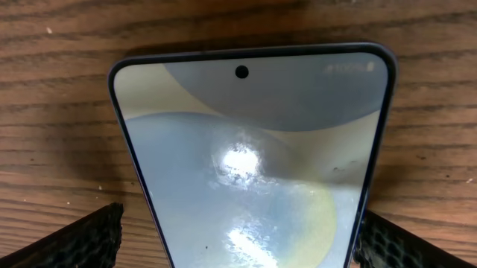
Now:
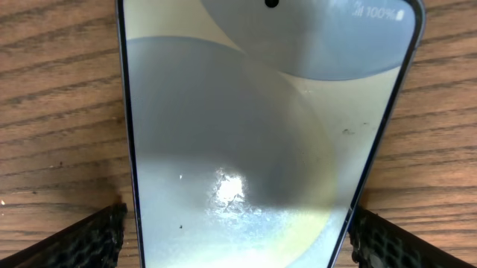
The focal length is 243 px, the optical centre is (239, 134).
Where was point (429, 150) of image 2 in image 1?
out of view
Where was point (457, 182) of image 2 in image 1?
out of view
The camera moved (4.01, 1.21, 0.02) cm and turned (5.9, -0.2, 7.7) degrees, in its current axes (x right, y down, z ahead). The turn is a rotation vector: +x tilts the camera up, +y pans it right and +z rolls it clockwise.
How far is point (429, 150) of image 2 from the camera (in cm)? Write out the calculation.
In image 1: out of view, so can't triangulate
Estimated depth ≈ 8.3 cm
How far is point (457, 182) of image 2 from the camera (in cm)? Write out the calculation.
In image 1: out of view, so can't triangulate
Estimated depth ≈ 8.8 cm
